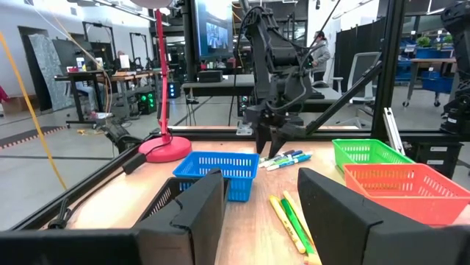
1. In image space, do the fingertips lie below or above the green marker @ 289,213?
Above
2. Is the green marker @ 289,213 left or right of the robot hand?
Right
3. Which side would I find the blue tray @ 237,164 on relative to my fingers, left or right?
Left
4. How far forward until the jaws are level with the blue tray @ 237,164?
37.2 centimetres
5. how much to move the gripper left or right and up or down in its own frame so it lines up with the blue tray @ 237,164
1.0 centimetres left; 18.3 centimetres down
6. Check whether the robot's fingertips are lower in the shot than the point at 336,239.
No
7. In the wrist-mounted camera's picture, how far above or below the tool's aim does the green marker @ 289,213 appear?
20.1 centimetres down
